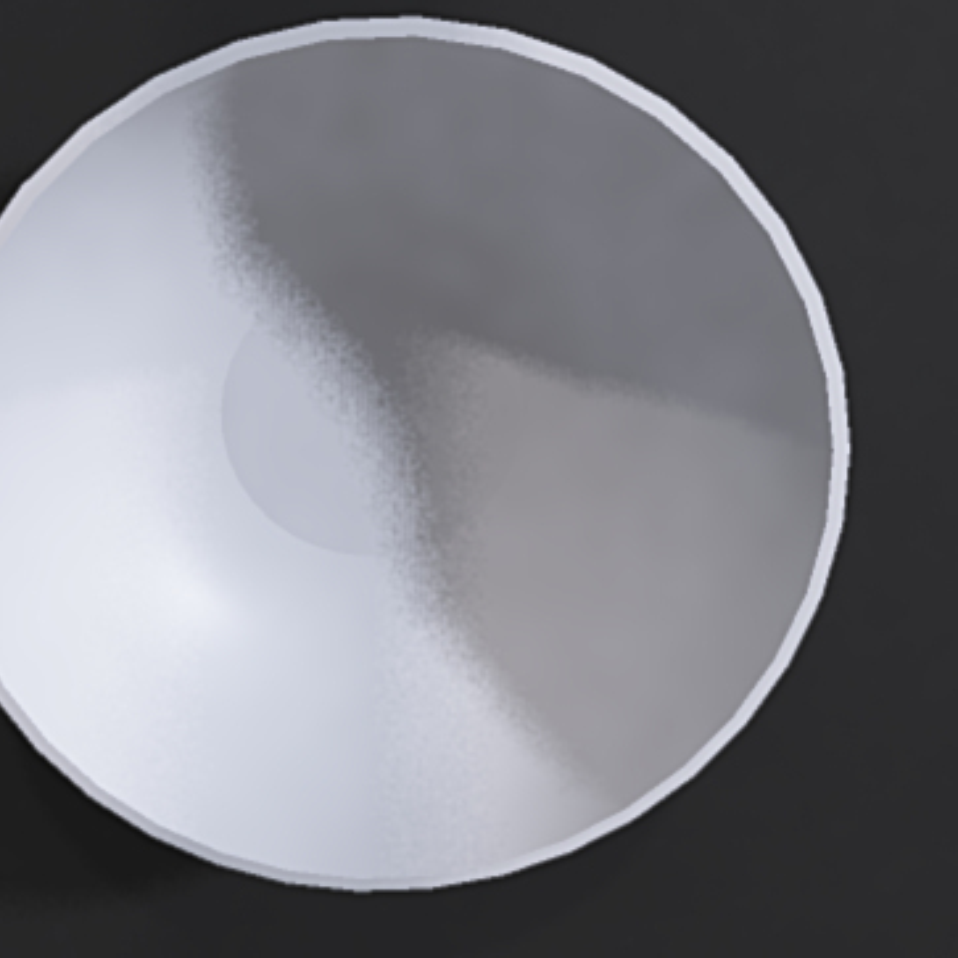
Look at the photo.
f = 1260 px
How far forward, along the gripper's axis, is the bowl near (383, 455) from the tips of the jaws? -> about 20.0 centimeters
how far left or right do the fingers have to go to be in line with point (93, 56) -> 6.5 centimeters left
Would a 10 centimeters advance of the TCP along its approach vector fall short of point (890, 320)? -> yes
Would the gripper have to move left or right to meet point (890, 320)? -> right
